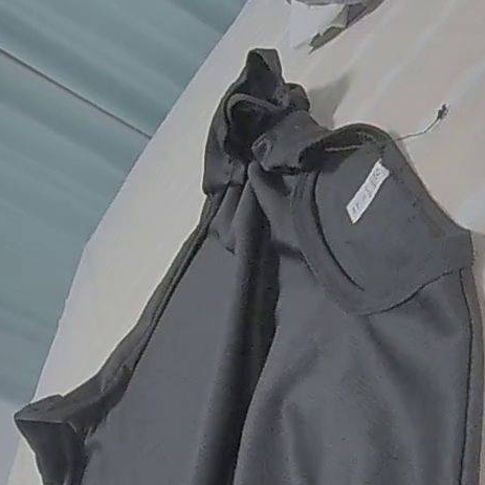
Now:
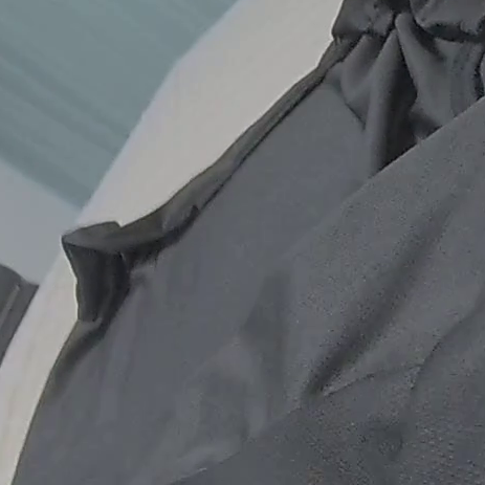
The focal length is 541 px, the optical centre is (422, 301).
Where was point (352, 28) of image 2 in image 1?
[217, 184]
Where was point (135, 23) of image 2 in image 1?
[39, 216]
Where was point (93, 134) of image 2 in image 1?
[22, 331]
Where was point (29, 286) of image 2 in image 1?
out of view
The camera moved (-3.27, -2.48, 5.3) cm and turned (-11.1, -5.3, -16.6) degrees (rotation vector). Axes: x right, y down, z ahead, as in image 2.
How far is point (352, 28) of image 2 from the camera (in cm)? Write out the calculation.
In image 1: (217, 184)
Lens distortion: too large to triangulate
Estimated depth ≈ 32.4 cm
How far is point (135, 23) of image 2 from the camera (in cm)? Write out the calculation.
In image 1: (39, 216)
Lens distortion: too large to triangulate
Estimated depth ≈ 162.5 cm
